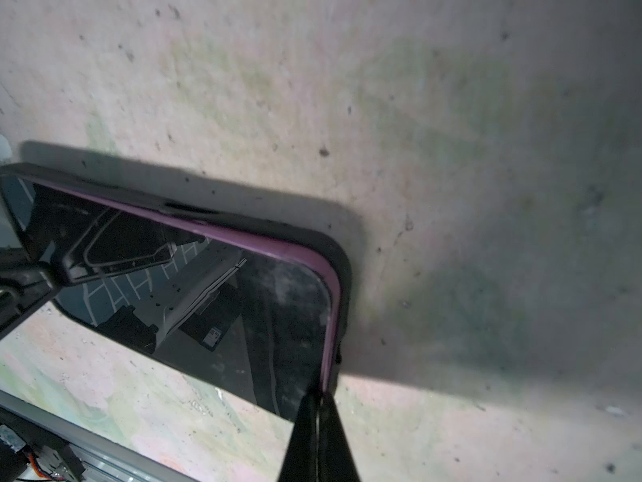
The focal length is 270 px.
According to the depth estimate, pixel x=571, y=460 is 8.6cm from the camera.
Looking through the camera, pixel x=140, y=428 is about 19.3cm away.
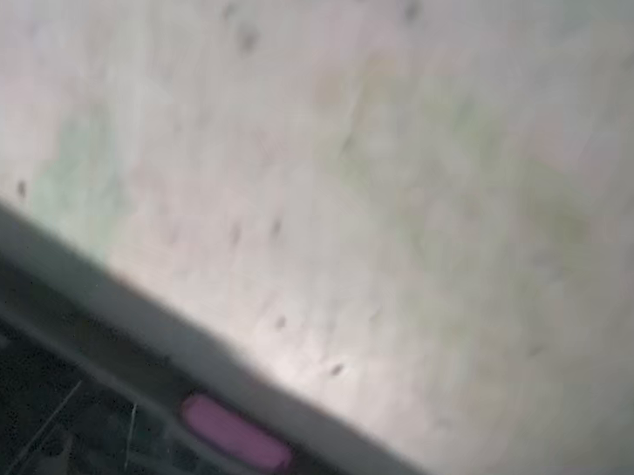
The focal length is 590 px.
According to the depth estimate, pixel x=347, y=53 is 7.5cm from the camera.
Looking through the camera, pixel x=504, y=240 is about 7.2cm away.
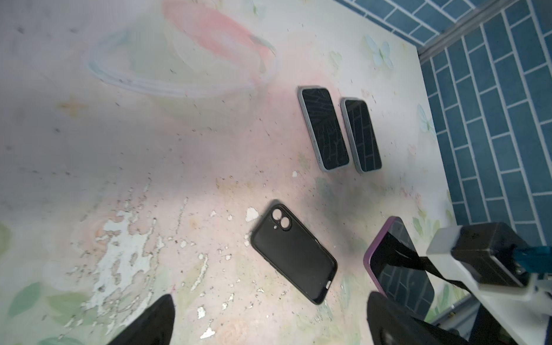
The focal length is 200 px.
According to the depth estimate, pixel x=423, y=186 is 52.4cm from the camera.
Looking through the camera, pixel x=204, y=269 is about 23.3cm away.
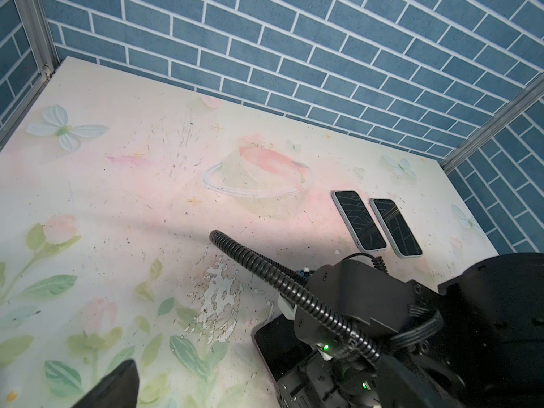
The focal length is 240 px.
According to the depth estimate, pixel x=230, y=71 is 61.9cm from the camera.
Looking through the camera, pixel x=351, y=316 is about 13.1cm away.
